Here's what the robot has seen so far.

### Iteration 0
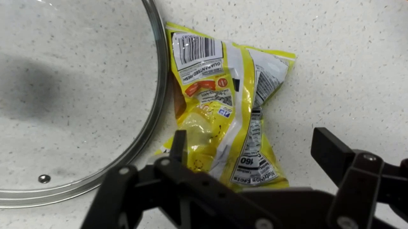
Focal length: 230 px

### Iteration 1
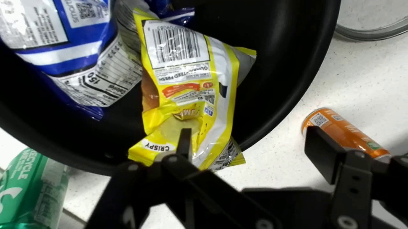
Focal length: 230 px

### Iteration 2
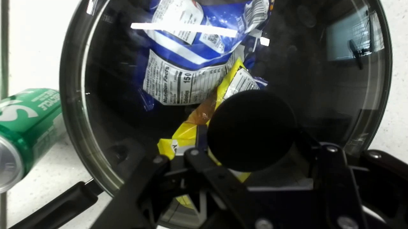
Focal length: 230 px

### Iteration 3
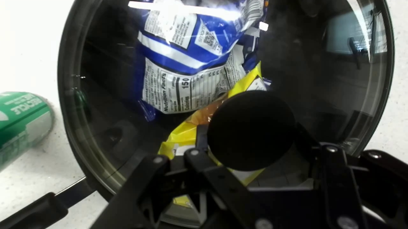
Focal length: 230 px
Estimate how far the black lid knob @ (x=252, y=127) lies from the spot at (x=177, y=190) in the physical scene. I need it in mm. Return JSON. {"answer_mm": 64}
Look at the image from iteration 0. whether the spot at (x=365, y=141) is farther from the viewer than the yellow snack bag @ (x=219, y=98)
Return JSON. {"answer": true}
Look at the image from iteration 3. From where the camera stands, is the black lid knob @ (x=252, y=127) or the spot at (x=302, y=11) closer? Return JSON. {"answer": "black lid knob @ (x=252, y=127)"}
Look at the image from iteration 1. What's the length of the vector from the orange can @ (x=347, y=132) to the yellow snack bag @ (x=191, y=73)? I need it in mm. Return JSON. {"answer_mm": 229}
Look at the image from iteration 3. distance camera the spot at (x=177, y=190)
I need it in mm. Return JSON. {"answer_mm": 113}
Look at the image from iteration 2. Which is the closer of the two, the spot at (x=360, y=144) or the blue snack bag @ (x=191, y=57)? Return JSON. {"answer": "blue snack bag @ (x=191, y=57)"}
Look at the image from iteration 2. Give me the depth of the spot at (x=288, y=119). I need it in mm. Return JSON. {"answer_mm": 150}
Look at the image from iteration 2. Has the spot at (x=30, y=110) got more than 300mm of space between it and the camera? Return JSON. {"answer": false}
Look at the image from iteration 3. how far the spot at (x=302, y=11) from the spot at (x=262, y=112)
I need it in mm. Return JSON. {"answer_mm": 158}
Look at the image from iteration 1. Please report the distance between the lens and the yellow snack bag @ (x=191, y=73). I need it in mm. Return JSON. {"answer_mm": 171}
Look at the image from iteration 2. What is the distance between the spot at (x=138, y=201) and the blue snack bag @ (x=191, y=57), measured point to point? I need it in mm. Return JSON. {"answer_mm": 133}
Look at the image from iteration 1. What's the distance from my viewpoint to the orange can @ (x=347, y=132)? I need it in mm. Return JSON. {"answer_mm": 291}
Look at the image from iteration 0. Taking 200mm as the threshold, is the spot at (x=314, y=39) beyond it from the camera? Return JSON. {"answer": true}
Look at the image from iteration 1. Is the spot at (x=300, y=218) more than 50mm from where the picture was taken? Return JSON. {"answer": true}
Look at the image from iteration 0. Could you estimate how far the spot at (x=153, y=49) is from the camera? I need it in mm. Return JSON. {"answer_mm": 217}
